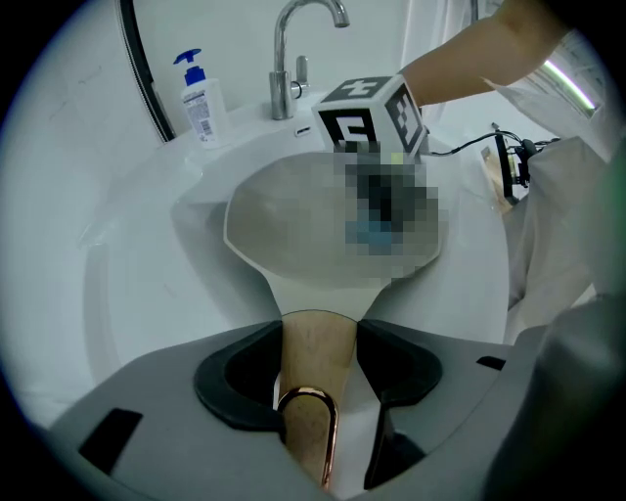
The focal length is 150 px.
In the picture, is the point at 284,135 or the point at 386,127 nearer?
the point at 386,127

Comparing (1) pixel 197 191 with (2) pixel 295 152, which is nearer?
(1) pixel 197 191

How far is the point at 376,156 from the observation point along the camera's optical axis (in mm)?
120

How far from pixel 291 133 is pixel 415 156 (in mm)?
254

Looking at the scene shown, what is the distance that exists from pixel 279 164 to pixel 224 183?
0.360 feet

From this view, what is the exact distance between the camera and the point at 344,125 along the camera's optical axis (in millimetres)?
106

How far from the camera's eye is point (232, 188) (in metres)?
0.23

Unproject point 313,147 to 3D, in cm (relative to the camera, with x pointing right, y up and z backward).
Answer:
(-0.4, 23.6, -29.8)

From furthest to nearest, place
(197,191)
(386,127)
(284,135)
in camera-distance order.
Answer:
(284,135)
(197,191)
(386,127)

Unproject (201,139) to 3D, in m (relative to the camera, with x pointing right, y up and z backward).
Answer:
(-0.198, 0.192, -0.181)

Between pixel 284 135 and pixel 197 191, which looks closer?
pixel 197 191

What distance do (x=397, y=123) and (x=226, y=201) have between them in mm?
259

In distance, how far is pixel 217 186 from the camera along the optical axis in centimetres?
20.7

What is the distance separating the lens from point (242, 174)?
0.752 feet

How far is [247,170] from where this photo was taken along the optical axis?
233mm

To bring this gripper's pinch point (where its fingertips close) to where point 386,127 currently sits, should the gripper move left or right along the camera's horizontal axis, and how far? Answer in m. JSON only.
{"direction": "right", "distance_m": 0.045}

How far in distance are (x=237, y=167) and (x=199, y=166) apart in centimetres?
6.4

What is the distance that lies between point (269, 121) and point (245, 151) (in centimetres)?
11.5

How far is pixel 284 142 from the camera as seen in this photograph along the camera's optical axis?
256 millimetres

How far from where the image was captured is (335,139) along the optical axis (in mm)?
130

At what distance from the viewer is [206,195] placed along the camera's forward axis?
200 mm

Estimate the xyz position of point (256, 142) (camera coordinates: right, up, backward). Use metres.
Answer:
(-0.106, 0.195, -0.222)

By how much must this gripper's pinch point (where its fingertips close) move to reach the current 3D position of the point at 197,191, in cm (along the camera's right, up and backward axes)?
(-19.3, 14.6, -7.6)

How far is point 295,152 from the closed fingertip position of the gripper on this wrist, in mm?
317

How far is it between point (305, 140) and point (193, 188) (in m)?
0.24

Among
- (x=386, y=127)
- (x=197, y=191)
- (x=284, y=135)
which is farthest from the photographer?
(x=284, y=135)
